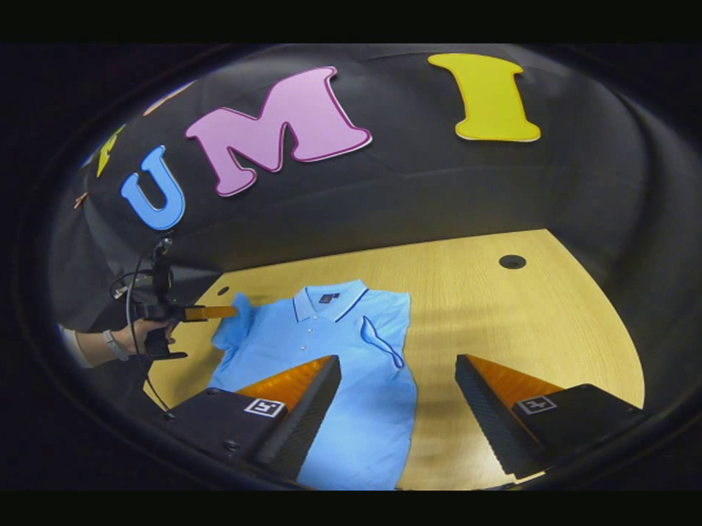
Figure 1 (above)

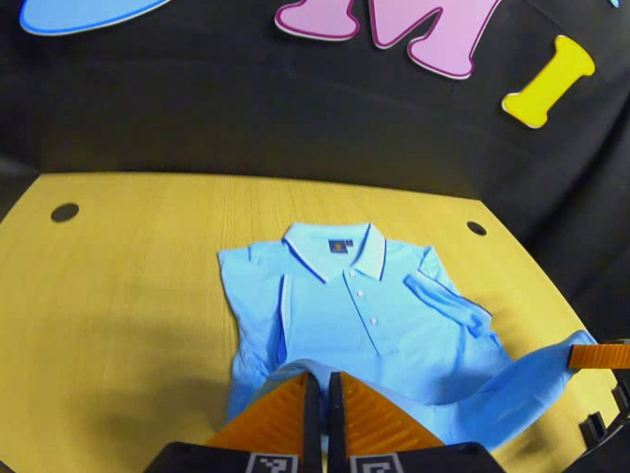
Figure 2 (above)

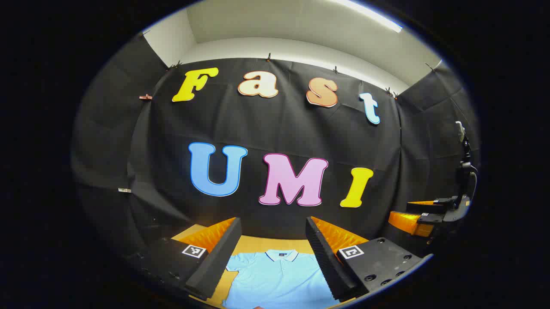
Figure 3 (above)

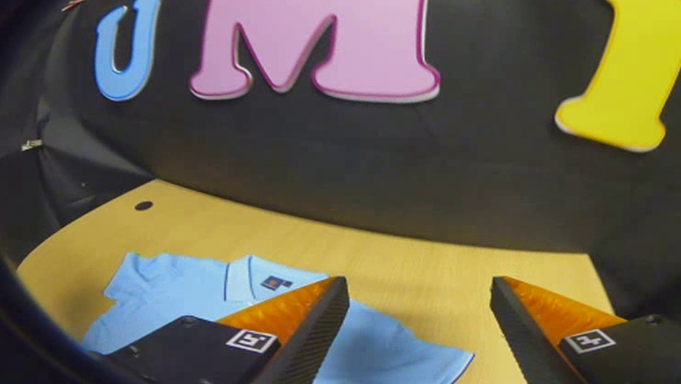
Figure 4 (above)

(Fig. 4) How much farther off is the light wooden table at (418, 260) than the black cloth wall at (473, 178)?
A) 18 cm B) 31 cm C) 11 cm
C

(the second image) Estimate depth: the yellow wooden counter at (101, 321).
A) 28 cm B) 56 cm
A

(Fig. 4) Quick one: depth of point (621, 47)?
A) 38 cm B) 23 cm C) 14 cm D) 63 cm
C

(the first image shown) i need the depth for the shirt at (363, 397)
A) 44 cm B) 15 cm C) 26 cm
C

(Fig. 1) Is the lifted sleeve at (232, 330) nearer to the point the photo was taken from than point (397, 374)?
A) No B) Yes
A

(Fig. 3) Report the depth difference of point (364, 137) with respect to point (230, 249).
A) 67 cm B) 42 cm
A

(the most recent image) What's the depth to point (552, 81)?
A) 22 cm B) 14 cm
A

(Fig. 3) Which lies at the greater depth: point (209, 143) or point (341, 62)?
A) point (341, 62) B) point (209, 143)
A

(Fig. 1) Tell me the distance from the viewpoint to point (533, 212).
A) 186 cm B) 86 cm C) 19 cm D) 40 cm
D

